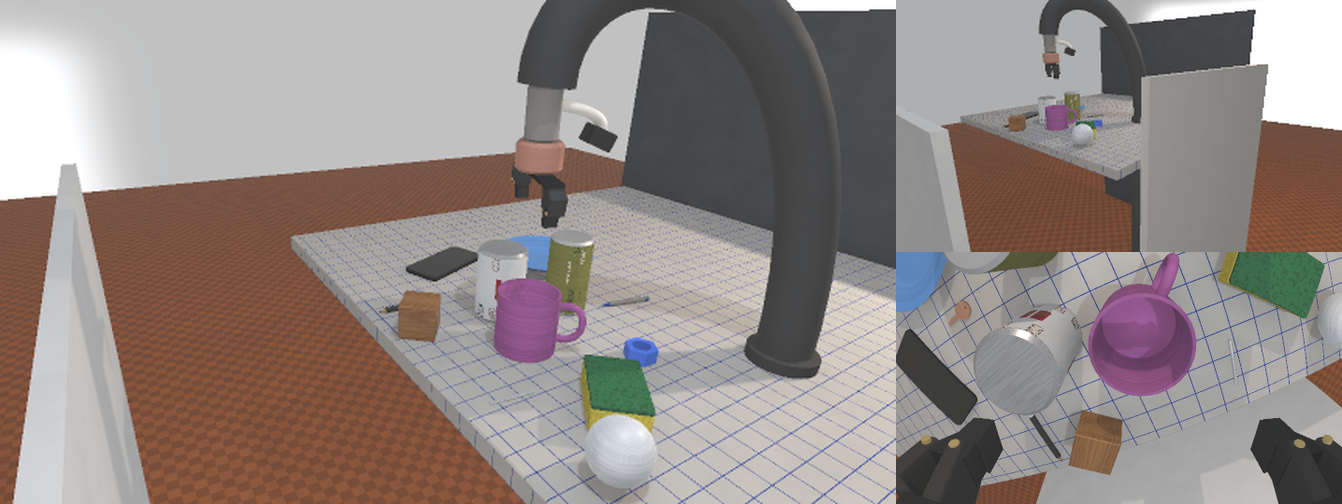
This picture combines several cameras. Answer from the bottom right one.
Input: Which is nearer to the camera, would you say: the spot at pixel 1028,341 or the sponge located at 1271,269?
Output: spot at pixel 1028,341
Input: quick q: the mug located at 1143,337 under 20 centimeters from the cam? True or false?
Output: False
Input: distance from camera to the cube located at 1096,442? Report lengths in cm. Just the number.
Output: 28.3
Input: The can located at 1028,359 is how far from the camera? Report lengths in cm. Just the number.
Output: 18.0
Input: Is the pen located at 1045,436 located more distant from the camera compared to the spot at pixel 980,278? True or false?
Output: True
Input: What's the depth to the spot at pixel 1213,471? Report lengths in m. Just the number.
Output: 0.646
